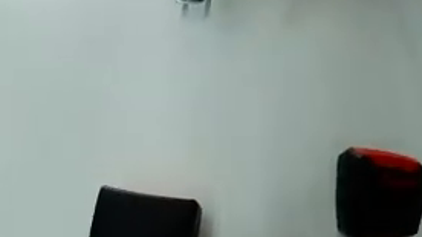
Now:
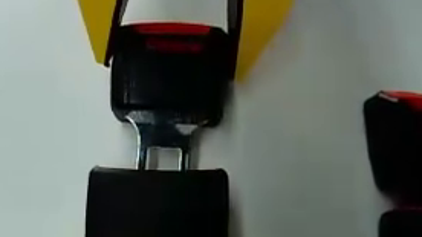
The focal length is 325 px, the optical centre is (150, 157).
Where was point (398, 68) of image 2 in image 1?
[385, 123]
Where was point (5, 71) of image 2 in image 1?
[46, 90]
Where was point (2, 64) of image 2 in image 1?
[44, 85]
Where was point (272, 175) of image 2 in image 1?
[248, 205]
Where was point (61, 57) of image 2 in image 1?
[93, 86]
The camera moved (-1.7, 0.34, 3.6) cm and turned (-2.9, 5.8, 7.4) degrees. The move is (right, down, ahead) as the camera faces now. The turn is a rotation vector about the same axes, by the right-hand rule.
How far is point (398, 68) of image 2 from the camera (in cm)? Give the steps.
Same point in image 1: (385, 123)
Lens distortion: too large to triangulate
Depth ≈ 14.3 cm
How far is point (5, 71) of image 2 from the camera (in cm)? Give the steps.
Same point in image 1: (46, 90)
Lens distortion: too large to triangulate
Depth ≈ 17.0 cm
